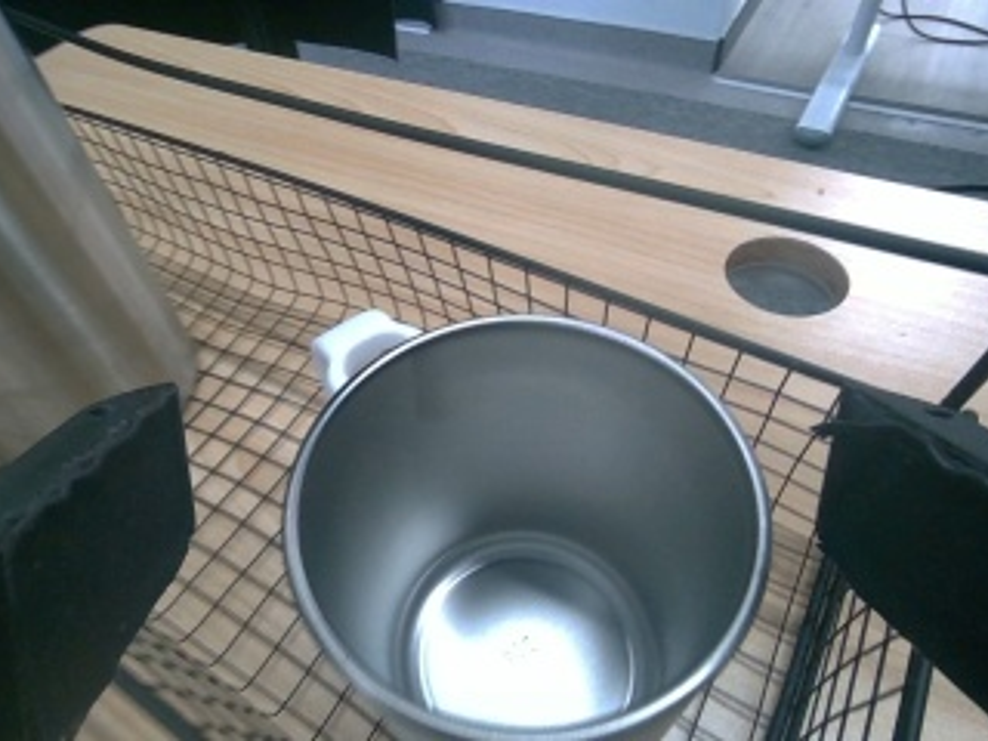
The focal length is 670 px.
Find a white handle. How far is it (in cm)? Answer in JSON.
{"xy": [368, 331], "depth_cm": 17.4}
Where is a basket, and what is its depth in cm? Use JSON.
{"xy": [279, 254], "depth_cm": 33.3}
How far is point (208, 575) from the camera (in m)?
0.227
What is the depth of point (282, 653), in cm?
20.9
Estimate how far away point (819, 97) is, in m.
1.471
